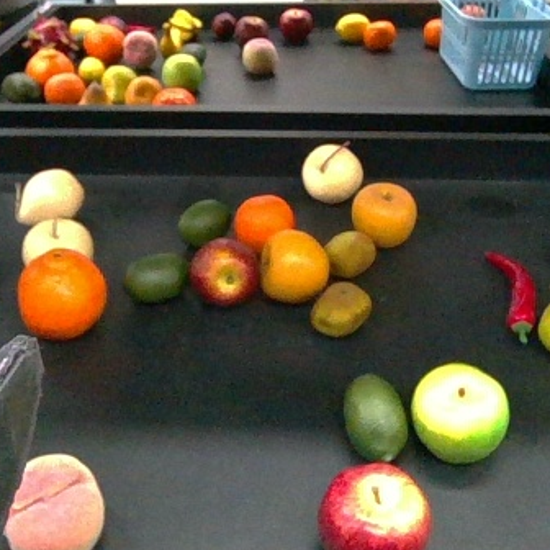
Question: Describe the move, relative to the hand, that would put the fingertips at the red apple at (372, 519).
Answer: 7.0 cm right; 35.1 cm down; 21.9 cm forward

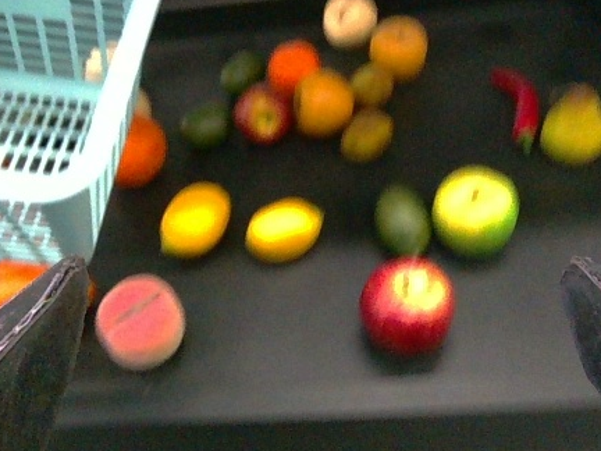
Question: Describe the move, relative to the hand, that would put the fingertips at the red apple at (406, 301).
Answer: 10.3 cm right; 27.5 cm down; 27.1 cm forward

